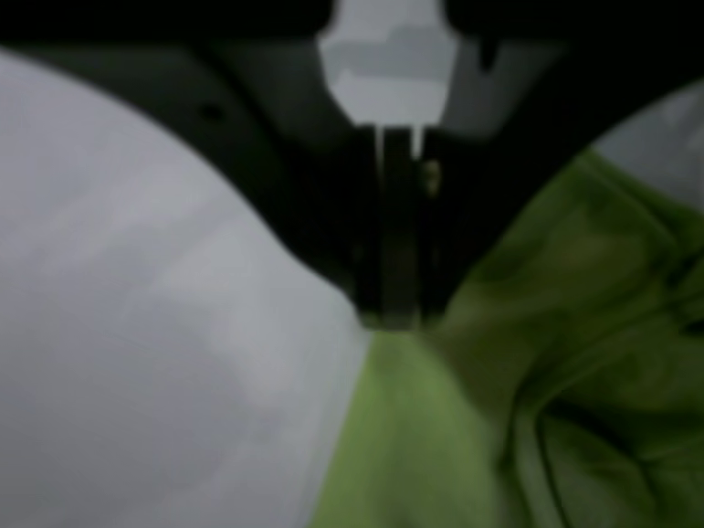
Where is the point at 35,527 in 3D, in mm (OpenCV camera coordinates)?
(-121, 101, 201)

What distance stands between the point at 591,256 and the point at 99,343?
20.7 cm

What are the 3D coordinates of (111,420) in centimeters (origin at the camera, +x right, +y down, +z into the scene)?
(-9.2, 6.0, 20.0)

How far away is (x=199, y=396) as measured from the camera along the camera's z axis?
0.20 metres

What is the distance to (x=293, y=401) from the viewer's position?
213mm

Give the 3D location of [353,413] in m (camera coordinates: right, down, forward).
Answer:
(0.001, 0.066, 0.218)

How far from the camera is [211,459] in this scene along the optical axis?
21.0 cm

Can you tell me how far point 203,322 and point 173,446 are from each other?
0.05 m

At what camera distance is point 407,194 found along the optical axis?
9.4 cm

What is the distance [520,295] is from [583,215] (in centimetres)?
4.8

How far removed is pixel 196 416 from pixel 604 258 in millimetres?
189

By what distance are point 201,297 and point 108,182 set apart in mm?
53

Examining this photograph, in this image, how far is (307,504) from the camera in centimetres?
22.2

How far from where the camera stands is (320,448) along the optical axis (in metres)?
0.22

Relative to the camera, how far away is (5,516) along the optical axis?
0.20 meters

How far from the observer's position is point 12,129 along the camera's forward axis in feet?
0.58

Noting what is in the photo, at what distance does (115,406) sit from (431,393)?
0.409ft

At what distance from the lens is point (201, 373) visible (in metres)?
0.20
